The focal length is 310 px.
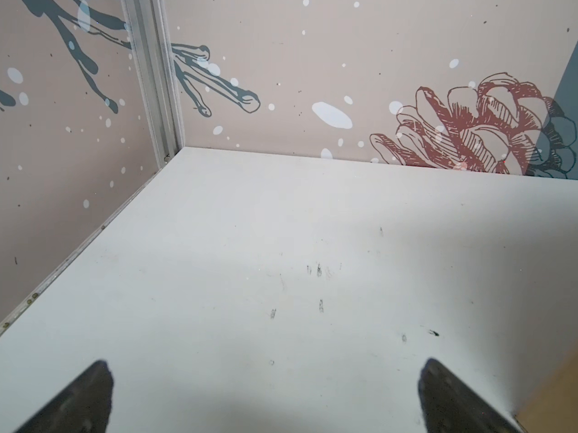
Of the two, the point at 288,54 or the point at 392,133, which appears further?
the point at 392,133

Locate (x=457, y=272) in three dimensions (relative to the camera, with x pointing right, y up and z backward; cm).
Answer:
(15.1, -4.6, -29.5)

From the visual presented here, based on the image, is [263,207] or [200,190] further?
[200,190]

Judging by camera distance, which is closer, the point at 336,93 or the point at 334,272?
the point at 334,272

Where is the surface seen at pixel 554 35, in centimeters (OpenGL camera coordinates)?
(31.7, 20.5, -38.6)

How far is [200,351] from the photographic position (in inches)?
8.82

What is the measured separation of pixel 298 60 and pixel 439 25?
0.183m

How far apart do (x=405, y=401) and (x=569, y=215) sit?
304 mm

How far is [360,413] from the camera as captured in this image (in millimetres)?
201

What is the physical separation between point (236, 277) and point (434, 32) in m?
0.378

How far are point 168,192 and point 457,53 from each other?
0.411 m

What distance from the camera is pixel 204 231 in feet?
1.069

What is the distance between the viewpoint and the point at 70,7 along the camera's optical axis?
0.309m

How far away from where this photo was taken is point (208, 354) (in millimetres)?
223

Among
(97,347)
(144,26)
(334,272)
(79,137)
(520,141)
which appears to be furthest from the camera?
(520,141)

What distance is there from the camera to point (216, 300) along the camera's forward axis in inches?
10.16

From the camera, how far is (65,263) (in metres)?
0.345

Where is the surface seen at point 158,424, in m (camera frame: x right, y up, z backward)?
(-0.080, -0.118, -0.187)

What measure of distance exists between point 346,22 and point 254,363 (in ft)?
1.303

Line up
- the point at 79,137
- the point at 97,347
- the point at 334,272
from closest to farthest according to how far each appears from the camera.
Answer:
1. the point at 97,347
2. the point at 334,272
3. the point at 79,137

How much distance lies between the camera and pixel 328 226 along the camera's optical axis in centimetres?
34.0

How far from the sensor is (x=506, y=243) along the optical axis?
327mm

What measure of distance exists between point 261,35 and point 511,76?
33.4 centimetres
